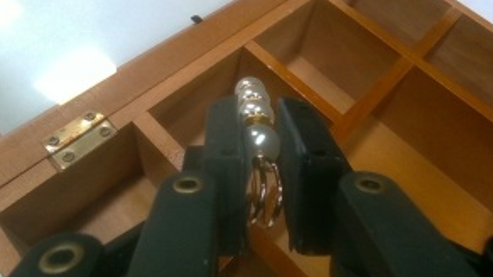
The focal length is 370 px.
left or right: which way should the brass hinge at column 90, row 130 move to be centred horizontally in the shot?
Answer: Right.
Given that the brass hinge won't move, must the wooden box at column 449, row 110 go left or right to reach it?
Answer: Left.
